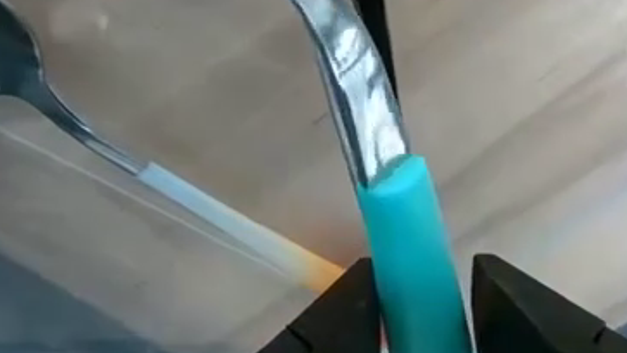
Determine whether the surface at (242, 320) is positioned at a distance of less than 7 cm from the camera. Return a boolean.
False
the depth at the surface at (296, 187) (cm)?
~13.7 cm
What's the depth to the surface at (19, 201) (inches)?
~4.9 in
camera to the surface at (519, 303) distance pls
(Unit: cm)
~7.9 cm
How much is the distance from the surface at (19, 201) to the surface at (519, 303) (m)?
~0.104 m
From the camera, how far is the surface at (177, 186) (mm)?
~130 mm
